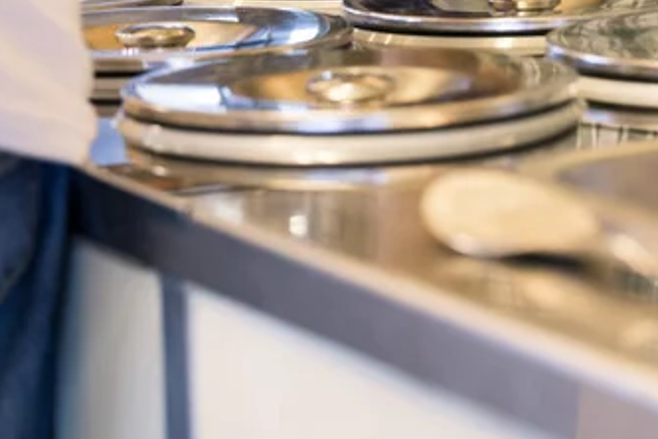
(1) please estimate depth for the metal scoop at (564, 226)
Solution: 3.7 feet
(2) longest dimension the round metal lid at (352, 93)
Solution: 0.8 feet
